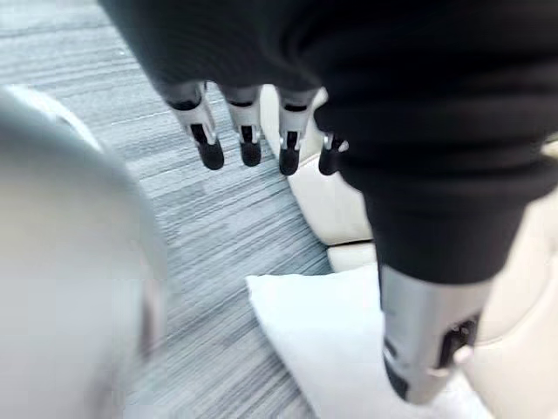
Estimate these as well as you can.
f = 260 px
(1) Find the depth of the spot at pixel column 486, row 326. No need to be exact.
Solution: 425 millimeters.
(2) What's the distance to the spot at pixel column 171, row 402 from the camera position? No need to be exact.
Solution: 522 millimeters.
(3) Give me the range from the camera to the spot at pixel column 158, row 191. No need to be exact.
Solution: 570 millimeters.
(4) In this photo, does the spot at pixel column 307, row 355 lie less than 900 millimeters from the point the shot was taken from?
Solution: Yes.
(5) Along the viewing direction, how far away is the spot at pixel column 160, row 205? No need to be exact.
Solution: 568 millimeters.
